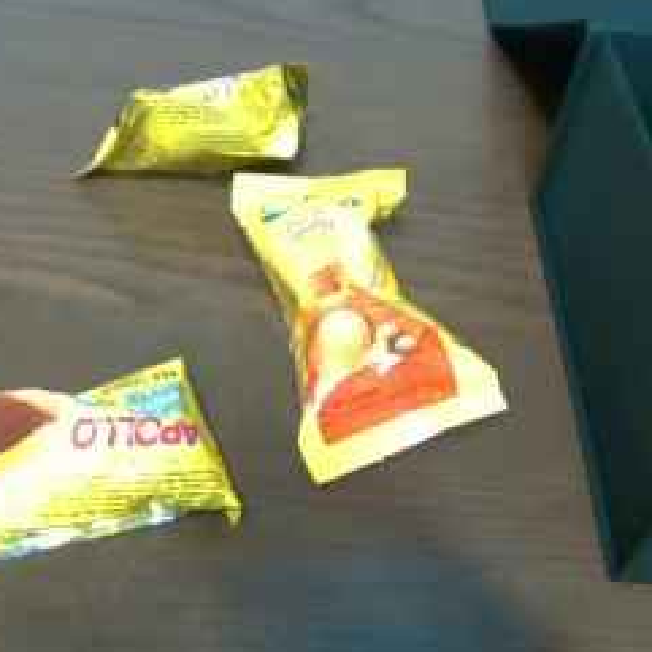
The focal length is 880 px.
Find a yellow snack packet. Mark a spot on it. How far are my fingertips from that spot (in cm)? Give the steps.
Where the fingertips would meet: pixel (262, 645), depth ≈ 9.5 cm
Yellow snack packet: pixel (220, 125), depth ≈ 35.9 cm
Forward = object depth − fingertip depth = 35.9 − 9.5 = 26.4 cm
Right of the fingertips ≈ -2.0 cm
Down from the fingertips ≈ -11.9 cm
Total distance = √(forward² + right² + down²) = √(26.4² + (-2.0)² + (-11.9)²) = 29.0 cm
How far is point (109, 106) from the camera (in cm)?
40.7
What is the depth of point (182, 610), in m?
0.238
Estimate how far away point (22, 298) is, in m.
0.317
